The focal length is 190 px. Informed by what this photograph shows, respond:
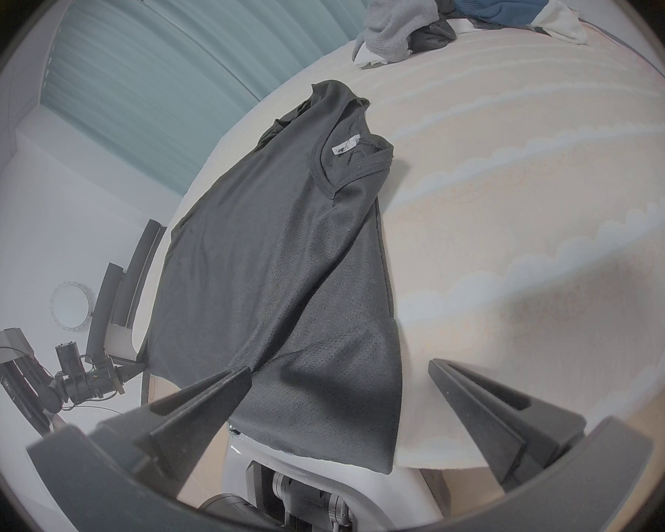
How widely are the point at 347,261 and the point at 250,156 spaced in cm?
36.6

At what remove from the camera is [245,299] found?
170 mm

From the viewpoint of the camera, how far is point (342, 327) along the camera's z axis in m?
0.106

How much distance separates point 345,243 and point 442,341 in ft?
0.271

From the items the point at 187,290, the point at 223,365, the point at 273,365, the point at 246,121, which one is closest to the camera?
the point at 273,365

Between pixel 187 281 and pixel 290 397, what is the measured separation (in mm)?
297

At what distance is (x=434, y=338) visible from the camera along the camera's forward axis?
83 millimetres

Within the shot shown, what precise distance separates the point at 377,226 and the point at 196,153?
2.316 meters

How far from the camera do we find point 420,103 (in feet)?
0.506

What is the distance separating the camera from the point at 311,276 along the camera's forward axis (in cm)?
13.4

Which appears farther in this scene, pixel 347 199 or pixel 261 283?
pixel 261 283

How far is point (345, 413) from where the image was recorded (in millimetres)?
79

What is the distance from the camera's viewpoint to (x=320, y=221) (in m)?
0.151

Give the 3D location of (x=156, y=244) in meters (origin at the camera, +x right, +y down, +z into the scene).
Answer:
(-1.940, -0.252, 1.696)

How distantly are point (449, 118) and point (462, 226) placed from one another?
0.113m

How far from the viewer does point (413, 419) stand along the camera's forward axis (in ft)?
0.238

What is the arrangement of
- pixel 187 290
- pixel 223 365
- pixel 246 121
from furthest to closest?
pixel 246 121 > pixel 187 290 > pixel 223 365

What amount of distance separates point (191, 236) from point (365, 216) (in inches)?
15.94

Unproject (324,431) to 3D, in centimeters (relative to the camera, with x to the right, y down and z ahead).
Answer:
(-0.4, 8.4, 8.0)

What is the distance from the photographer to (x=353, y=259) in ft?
0.402

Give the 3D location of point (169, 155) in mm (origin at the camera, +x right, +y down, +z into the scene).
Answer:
(-1718, -1180, 1525)

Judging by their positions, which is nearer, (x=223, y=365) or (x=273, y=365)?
(x=273, y=365)

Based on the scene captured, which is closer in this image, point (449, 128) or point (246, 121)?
point (449, 128)
